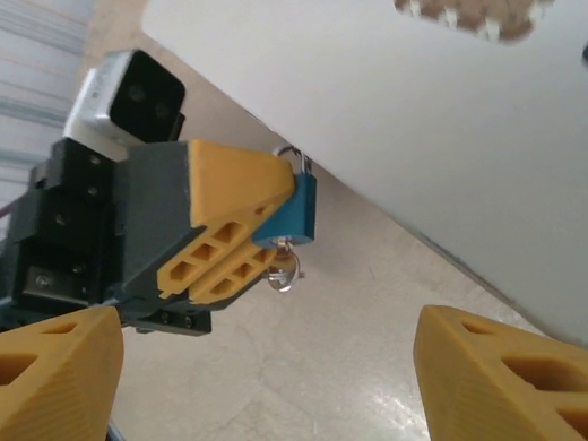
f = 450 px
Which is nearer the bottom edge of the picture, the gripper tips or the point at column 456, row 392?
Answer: the point at column 456, row 392
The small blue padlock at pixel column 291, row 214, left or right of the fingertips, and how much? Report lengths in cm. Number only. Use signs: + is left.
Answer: -0.8
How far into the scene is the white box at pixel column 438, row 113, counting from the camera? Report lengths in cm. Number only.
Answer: 10.4
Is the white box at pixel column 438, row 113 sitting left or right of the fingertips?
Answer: right
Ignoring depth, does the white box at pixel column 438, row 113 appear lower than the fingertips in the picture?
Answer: no
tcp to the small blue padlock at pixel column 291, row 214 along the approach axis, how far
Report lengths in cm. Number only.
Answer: 6.7
